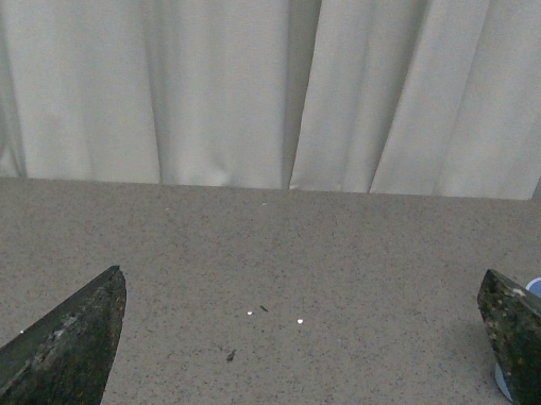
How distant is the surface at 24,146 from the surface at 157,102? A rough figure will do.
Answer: 21 cm
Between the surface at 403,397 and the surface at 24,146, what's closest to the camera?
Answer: the surface at 403,397
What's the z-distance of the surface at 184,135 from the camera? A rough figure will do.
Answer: 63 cm
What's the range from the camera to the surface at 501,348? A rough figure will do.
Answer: 9 cm
